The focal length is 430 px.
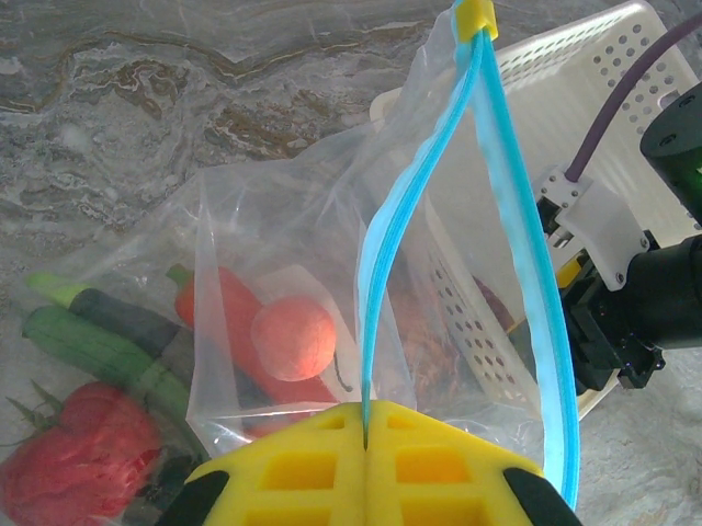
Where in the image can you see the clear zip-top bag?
(274, 219)

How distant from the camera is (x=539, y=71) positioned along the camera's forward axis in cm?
43.5

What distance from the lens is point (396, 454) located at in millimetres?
69

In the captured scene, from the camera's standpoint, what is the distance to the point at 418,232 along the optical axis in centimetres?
30.8

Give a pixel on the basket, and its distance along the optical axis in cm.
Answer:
[615,67], 44.8 cm

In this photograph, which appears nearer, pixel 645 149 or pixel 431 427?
pixel 431 427

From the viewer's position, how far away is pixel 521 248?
0.127 metres

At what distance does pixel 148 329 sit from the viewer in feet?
0.930

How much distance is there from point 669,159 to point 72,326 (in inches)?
12.40

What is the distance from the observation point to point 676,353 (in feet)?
1.424

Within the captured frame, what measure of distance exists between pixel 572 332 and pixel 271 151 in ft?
0.823

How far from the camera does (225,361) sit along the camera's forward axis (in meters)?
0.260

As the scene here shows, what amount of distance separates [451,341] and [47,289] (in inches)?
11.15

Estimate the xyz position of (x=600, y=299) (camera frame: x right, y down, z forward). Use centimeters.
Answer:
(13.6, 2.0, 23.7)

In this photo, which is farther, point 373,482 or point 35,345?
point 35,345

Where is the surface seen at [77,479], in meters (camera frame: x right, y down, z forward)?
(-0.135, 0.104, 0.205)

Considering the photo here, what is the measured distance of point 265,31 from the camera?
1.199 ft

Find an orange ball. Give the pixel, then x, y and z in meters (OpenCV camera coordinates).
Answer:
[293, 338], at (-0.035, 0.042, 0.242)

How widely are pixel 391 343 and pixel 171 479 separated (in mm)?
169

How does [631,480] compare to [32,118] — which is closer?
[32,118]
